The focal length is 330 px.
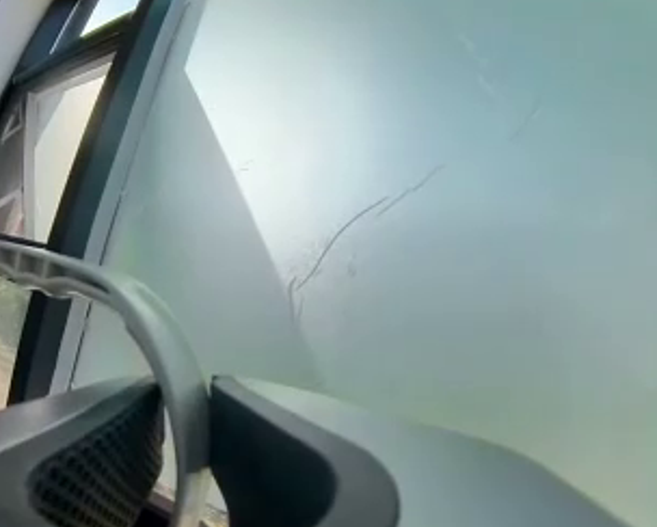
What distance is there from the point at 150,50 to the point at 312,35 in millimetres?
451

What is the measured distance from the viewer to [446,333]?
48.6 cm

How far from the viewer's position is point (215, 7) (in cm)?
72.7

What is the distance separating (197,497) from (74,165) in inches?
30.60

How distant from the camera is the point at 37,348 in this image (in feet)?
1.594

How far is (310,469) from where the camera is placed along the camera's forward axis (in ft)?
0.235

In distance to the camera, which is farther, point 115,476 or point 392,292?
point 392,292

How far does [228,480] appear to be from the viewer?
0.095m

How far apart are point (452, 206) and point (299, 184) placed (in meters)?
0.251

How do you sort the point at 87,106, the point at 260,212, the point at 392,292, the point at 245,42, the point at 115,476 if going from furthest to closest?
the point at 87,106, the point at 245,42, the point at 260,212, the point at 392,292, the point at 115,476

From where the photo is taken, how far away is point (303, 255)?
547 millimetres

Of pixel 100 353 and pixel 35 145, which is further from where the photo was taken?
pixel 35 145

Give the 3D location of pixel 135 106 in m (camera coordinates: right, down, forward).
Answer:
(-0.464, -0.402, 0.660)

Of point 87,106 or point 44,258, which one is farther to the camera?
point 87,106

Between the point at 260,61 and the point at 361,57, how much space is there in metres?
0.228

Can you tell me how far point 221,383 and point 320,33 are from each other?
2.471 feet

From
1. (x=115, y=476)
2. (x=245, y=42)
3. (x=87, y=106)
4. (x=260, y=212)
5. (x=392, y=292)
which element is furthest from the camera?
(x=87, y=106)

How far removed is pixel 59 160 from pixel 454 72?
3.841 ft

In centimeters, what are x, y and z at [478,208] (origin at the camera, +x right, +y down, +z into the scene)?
(22.9, -7.7, 51.0)

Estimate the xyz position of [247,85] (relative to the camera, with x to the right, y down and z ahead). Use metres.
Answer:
(-0.156, -0.393, 0.643)

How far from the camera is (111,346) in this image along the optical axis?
57.8cm

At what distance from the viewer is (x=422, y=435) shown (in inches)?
3.18

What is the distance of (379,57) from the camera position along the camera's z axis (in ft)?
1.933
